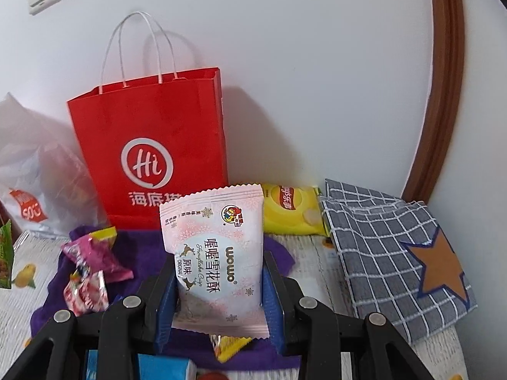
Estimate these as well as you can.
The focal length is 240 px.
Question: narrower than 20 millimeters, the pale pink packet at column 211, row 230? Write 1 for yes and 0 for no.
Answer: 0

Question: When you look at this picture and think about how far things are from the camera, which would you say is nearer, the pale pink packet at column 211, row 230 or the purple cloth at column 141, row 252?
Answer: The pale pink packet

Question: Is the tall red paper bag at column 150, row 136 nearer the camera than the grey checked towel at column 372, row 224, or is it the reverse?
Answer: The tall red paper bag

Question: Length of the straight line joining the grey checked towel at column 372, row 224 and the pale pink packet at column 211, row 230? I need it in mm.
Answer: 407 millimeters

